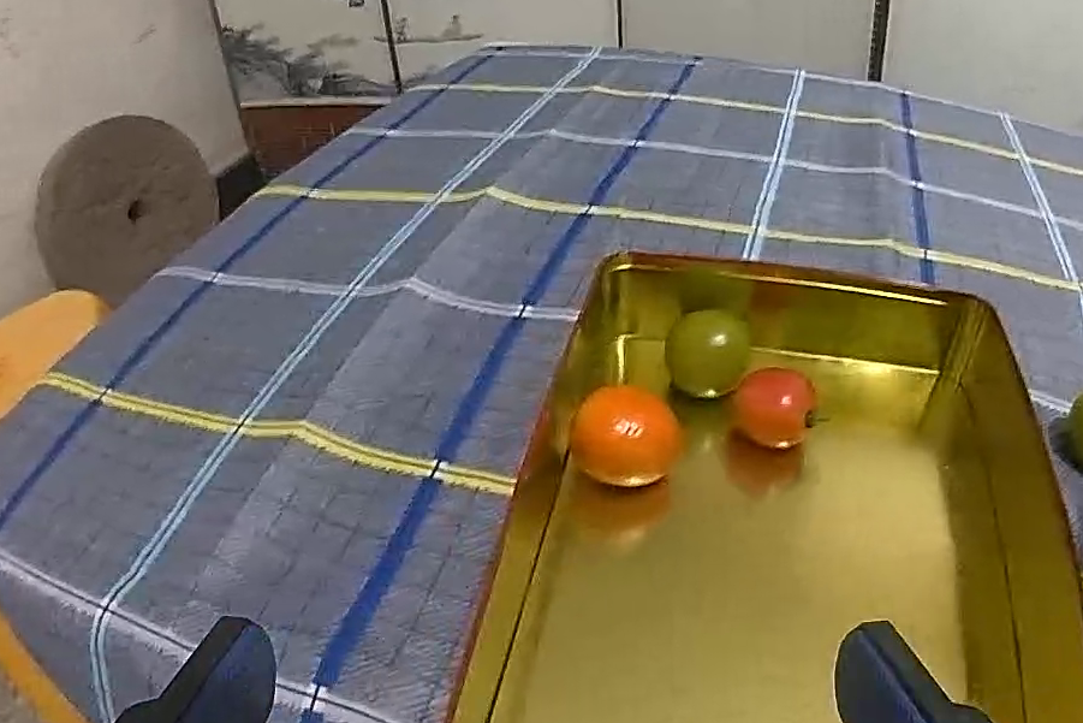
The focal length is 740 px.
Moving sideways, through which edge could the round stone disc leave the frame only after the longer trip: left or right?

right

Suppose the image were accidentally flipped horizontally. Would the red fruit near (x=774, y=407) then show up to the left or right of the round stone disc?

left

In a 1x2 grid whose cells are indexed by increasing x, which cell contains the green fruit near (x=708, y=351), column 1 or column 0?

column 1

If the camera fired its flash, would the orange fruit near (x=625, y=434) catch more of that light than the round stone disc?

yes

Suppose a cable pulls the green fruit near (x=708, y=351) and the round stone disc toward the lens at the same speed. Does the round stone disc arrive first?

no

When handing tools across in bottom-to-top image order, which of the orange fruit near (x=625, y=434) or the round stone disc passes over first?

the orange fruit

